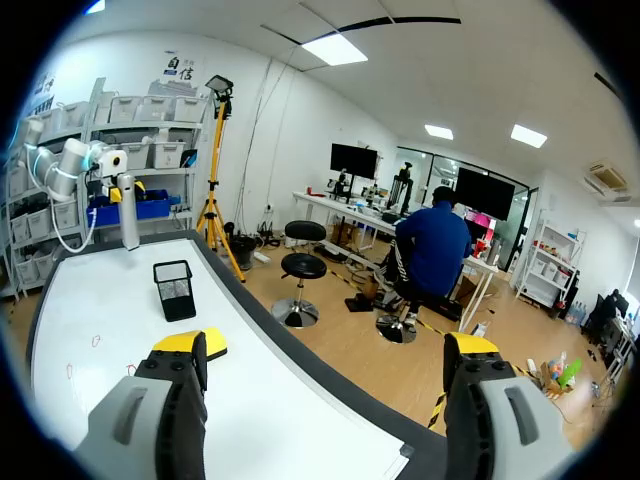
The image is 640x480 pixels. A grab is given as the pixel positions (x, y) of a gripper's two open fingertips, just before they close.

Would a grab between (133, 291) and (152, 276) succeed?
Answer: No

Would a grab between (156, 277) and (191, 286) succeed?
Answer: No

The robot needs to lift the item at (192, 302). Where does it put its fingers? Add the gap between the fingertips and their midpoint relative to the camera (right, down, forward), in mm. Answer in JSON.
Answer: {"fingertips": [[153, 286], [193, 279]], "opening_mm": 90, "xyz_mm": [-302, 76, 335]}

